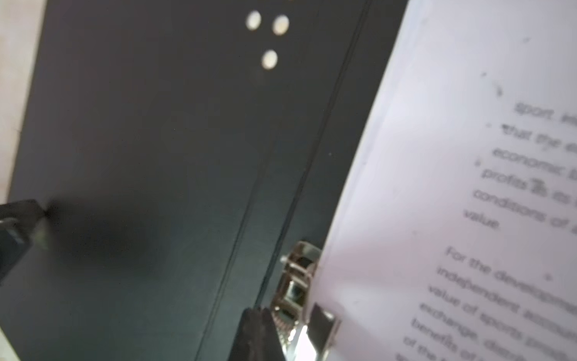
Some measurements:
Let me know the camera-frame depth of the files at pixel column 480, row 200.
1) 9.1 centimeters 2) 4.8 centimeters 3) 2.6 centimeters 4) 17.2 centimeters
1
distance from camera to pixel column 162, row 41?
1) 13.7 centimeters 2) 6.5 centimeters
1
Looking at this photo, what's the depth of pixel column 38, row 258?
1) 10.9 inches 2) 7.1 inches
2
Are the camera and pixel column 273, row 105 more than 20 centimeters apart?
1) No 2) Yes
1
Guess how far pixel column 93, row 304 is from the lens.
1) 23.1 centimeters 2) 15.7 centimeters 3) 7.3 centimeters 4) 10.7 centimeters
2
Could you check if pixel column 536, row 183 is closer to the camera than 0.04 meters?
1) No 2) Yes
1
